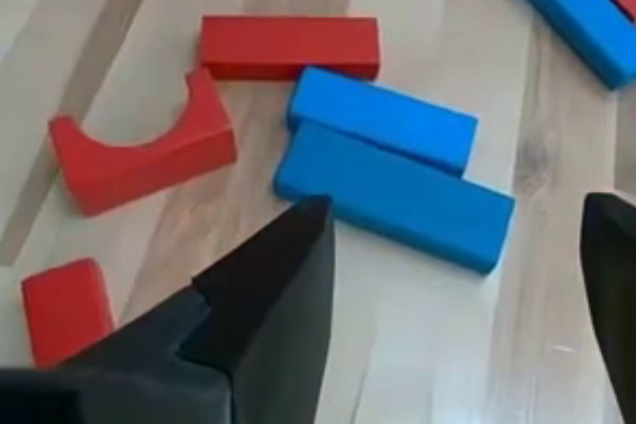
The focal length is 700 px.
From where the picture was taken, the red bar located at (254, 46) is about 0.294 metres away.
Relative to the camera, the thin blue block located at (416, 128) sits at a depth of 0.284 metres.
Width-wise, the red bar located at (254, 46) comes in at 0.028 metres.
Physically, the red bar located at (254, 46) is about 0.076 metres in length.
